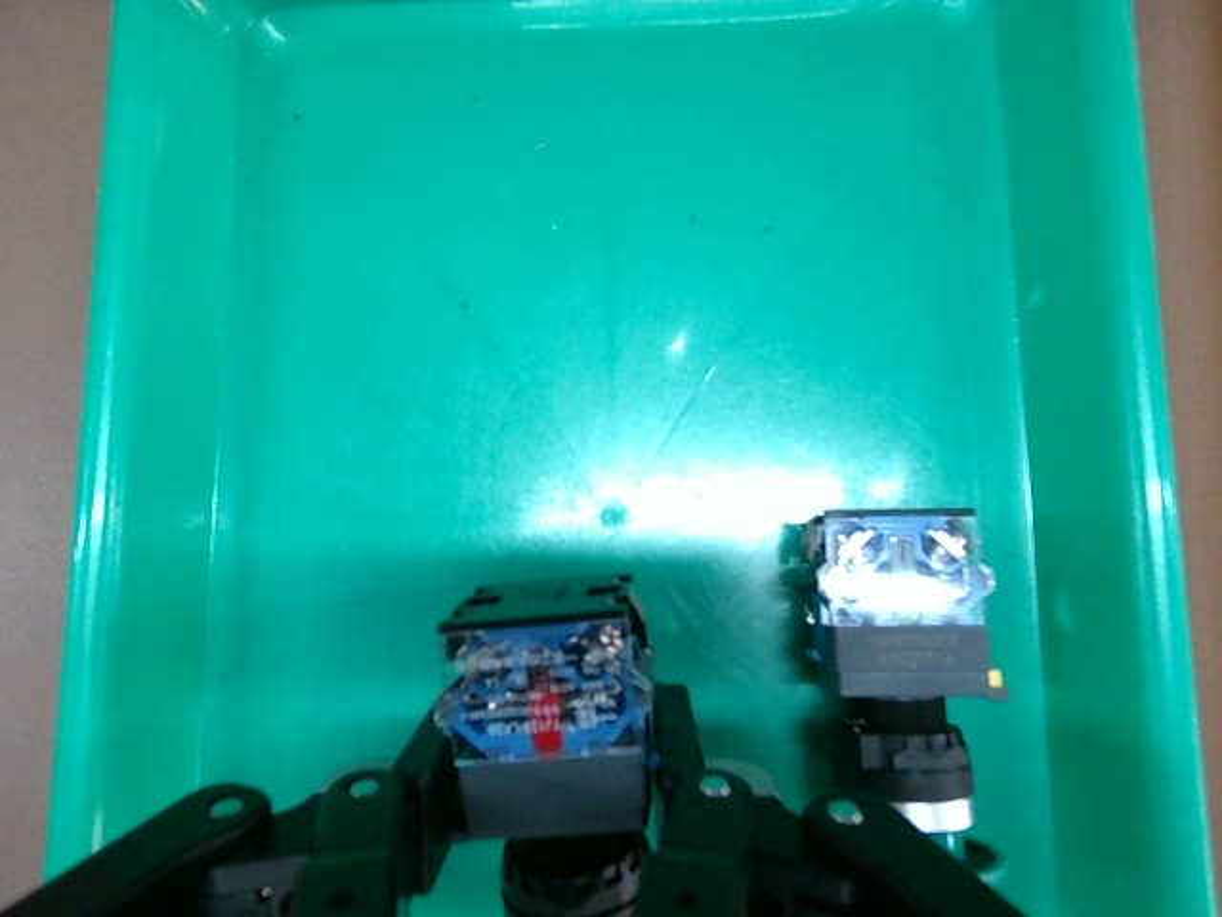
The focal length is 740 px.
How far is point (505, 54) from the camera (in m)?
0.207
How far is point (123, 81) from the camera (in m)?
0.178
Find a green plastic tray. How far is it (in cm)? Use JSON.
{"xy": [485, 287], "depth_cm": 19.9}
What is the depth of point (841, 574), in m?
0.161
